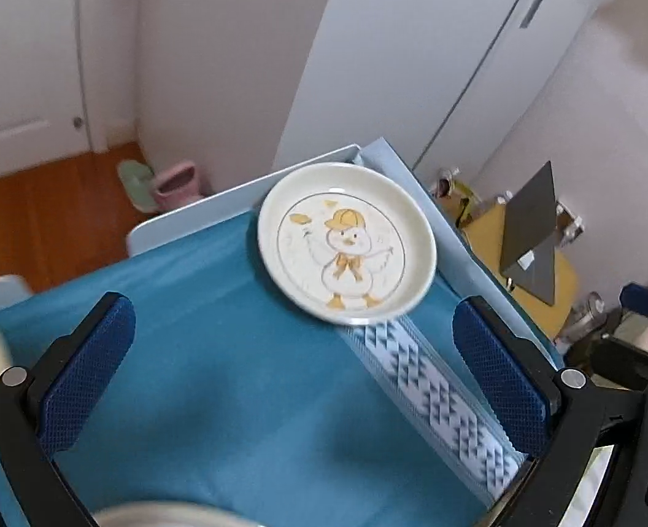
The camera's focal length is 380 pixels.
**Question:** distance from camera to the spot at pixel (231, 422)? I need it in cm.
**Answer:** 29.3cm

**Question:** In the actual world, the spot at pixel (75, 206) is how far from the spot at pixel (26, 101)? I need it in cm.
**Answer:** 43.5cm

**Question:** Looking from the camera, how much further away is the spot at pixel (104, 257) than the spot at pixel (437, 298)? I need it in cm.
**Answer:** 71.1cm

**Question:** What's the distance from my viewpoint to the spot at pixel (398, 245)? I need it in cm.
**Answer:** 40.8cm

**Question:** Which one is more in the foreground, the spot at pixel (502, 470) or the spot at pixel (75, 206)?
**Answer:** the spot at pixel (502, 470)

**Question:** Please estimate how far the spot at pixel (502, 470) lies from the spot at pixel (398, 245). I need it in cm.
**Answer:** 28.1cm

